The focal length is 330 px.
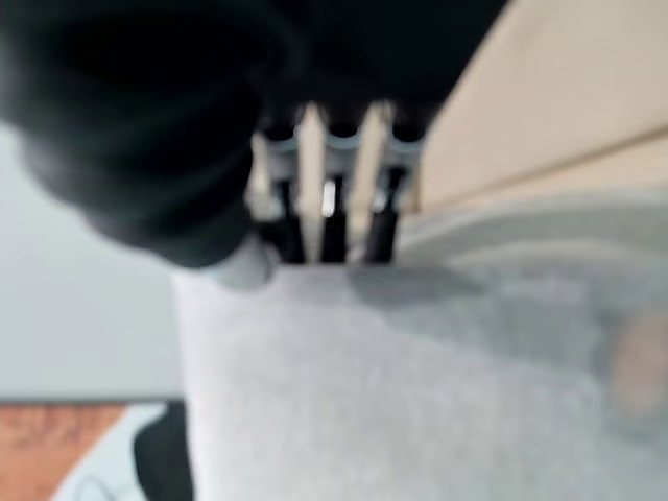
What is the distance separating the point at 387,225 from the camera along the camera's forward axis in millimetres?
107

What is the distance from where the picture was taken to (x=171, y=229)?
6.7 centimetres

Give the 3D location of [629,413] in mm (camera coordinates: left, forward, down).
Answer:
(-103, 107, 49)

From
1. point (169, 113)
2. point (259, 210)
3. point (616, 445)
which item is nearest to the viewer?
point (169, 113)

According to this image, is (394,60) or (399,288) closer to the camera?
(394,60)

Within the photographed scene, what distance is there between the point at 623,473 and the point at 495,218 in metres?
0.100

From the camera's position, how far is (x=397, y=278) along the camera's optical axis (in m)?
0.123

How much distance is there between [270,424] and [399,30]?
0.368ft

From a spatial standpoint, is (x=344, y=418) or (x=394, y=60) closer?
(x=394, y=60)

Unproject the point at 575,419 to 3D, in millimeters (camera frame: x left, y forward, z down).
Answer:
(-84, 108, 50)

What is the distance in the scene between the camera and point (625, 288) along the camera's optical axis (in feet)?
0.403

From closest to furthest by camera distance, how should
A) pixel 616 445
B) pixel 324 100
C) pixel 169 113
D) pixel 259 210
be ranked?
pixel 169 113, pixel 324 100, pixel 616 445, pixel 259 210

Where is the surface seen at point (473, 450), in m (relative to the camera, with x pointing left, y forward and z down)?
(-0.051, 0.108, 0.060)

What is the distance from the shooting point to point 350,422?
108 millimetres

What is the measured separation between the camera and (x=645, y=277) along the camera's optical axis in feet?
0.410

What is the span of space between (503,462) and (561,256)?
0.081m

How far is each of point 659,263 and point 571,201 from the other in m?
0.039

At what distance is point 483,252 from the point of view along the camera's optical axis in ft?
0.448

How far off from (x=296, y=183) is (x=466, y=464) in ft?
0.346

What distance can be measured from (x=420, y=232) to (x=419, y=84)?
3.48 inches

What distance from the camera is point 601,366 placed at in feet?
0.373

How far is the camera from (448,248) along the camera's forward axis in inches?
5.75

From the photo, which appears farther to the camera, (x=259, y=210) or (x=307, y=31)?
(x=259, y=210)
